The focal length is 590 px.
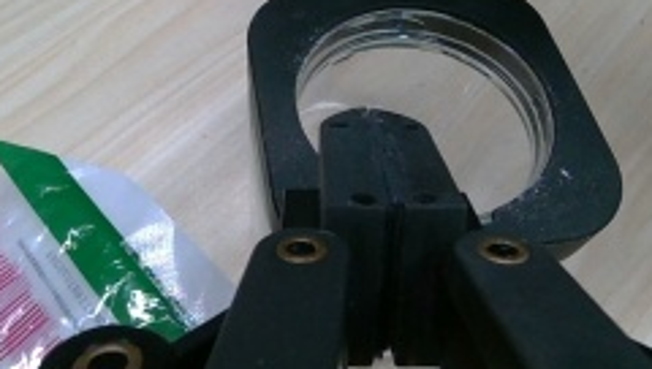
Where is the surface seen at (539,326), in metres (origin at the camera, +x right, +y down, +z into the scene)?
(0.022, 0.015, 0.062)

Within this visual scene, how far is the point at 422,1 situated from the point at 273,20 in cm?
3.7

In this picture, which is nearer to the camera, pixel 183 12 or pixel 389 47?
pixel 389 47

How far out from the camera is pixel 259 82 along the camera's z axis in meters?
0.12

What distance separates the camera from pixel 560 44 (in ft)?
0.85

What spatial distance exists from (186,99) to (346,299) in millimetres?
172

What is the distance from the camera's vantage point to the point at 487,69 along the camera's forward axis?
0.440ft

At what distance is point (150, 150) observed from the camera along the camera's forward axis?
0.21 m

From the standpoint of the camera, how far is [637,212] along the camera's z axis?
218 mm

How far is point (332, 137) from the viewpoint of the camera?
0.337ft

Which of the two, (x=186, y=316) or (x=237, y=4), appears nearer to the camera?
(x=186, y=316)

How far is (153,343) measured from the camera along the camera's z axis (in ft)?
0.21

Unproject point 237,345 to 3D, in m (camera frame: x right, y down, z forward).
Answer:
(-0.009, 0.016, 0.060)

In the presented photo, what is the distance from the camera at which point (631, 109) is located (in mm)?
243

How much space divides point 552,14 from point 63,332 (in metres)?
0.24

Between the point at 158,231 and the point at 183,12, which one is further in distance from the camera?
the point at 183,12

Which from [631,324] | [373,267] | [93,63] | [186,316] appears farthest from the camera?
[93,63]

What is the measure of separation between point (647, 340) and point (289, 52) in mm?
154

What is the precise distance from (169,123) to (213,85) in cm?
2.4

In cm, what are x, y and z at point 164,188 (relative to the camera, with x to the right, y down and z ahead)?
(-5.6, 0.1, 20.4)

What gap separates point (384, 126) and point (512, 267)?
1.69 inches

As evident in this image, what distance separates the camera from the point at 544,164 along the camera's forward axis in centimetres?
11.0

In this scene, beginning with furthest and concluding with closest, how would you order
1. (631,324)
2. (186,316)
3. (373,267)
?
(631,324)
(186,316)
(373,267)
